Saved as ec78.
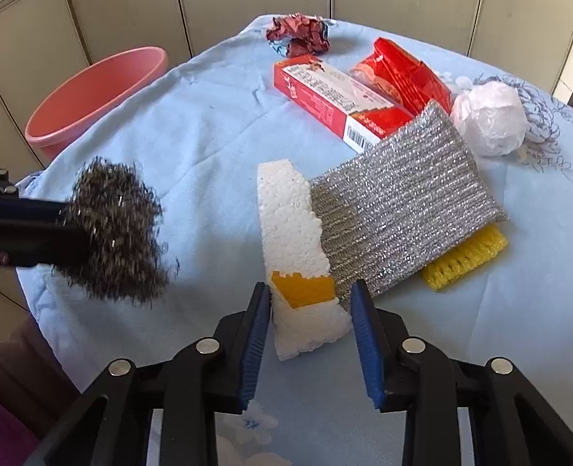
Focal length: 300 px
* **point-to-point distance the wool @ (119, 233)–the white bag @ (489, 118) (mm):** 234
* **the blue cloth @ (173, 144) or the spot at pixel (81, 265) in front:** spot at pixel (81, 265)
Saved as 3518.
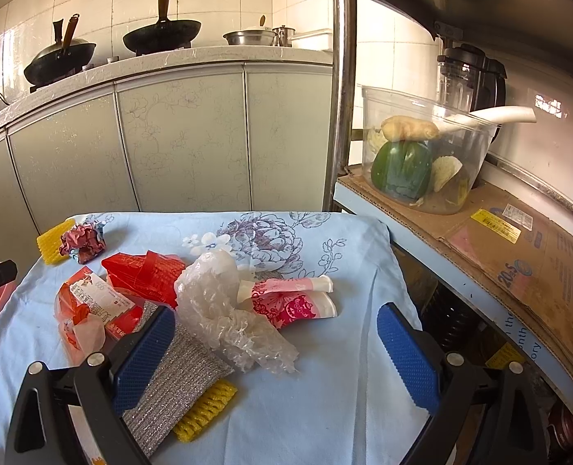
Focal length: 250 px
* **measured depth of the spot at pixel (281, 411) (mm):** 152
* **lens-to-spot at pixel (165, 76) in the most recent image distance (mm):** 548
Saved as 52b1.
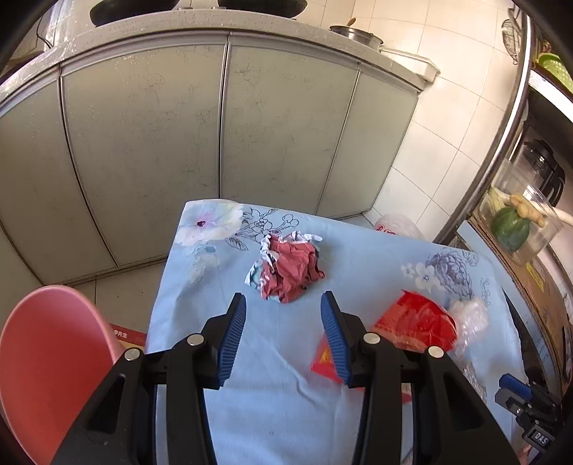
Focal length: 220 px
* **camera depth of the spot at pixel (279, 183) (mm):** 705
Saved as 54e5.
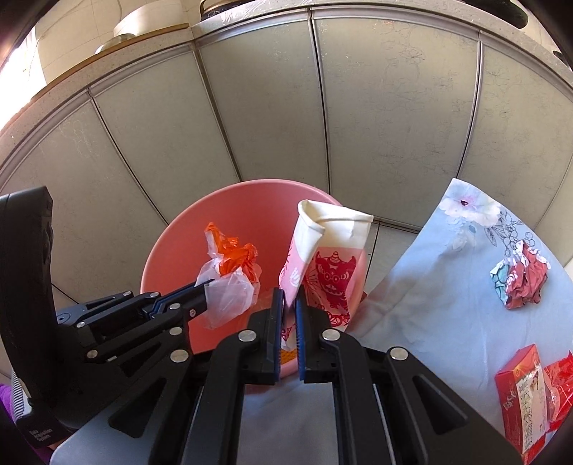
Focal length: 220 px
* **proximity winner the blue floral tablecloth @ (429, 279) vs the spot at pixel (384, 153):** blue floral tablecloth @ (429, 279)
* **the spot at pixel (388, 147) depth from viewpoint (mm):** 521
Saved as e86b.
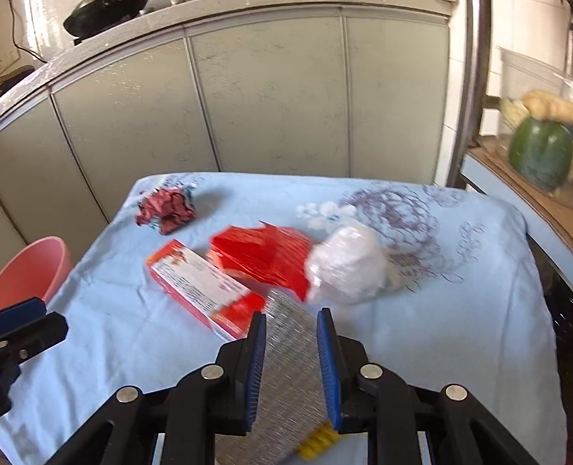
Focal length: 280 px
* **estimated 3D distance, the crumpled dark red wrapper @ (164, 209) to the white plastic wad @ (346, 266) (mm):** 214
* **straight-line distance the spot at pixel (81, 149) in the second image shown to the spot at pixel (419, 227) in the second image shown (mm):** 826
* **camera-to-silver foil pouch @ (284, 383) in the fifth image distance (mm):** 160
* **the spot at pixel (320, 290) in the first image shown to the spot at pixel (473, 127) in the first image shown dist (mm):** 165
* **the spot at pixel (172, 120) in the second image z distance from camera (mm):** 634
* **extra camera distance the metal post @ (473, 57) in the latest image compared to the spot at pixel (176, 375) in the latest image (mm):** 67
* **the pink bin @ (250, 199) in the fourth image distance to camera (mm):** 276
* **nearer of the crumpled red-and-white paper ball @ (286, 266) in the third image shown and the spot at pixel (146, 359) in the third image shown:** spot at pixel (146, 359) in the third image shown
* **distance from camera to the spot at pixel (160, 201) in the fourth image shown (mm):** 564
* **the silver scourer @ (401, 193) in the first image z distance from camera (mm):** 154
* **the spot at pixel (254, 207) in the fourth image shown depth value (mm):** 282
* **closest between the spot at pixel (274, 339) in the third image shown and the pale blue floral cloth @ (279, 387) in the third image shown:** pale blue floral cloth @ (279, 387) in the third image shown
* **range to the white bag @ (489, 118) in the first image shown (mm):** 167
